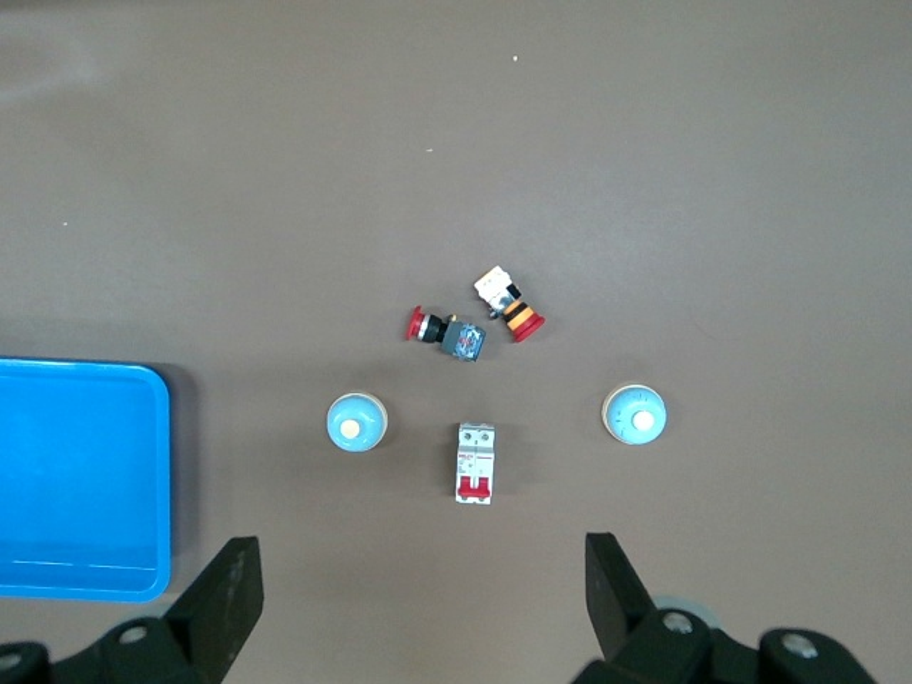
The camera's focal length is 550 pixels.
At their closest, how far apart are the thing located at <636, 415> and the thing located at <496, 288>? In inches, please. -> 4
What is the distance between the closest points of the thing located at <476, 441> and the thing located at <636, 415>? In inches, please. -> 5
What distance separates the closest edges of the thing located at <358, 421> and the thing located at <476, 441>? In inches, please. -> 3
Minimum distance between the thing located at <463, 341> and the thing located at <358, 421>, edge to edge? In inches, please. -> 3
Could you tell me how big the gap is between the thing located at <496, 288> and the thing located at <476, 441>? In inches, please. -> 4
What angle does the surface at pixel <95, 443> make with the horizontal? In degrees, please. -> 1
